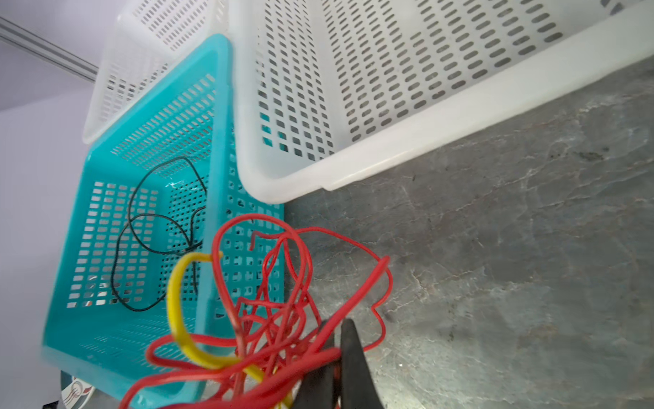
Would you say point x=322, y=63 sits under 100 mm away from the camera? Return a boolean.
False
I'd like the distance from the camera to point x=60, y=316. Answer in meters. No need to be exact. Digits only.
0.33
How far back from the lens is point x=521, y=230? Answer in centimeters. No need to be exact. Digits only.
16
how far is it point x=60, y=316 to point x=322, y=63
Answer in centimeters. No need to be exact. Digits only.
45
